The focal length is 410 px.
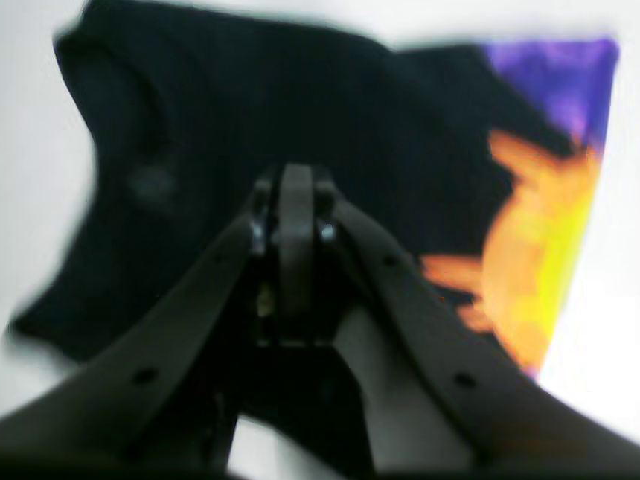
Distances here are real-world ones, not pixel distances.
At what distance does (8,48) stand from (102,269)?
163 mm

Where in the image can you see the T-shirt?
(272,98)

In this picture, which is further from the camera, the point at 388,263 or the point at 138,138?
the point at 138,138

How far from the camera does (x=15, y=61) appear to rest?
0.256 m

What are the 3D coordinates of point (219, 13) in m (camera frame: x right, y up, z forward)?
(-0.058, 0.130, 0.229)

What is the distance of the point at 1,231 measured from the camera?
26.3 cm

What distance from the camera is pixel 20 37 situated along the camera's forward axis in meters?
0.254

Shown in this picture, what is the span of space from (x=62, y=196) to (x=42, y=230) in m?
0.027

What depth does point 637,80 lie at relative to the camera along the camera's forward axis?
0.634 ft

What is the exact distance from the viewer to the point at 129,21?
0.772 ft

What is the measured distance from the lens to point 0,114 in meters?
0.259

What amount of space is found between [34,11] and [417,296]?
1.025 feet

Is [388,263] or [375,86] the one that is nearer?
[388,263]

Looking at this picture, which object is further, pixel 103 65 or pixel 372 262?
pixel 103 65

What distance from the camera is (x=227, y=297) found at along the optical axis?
0.075 metres

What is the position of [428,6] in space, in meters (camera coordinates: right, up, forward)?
(0.055, 0.119, 0.207)

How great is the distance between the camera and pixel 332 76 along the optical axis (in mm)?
216

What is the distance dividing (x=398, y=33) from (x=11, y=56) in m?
0.249
